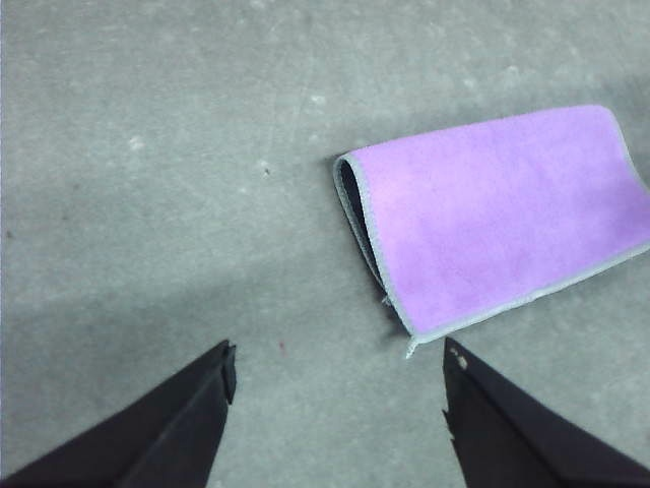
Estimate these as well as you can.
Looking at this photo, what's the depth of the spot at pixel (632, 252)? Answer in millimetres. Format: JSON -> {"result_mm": 335}
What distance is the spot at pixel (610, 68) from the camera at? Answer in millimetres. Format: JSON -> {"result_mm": 427}
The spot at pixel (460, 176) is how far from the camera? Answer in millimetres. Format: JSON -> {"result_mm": 323}
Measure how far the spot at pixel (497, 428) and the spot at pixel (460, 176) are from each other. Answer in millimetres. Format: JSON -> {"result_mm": 254}
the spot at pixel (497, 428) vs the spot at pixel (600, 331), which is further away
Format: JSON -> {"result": "spot at pixel (600, 331)"}
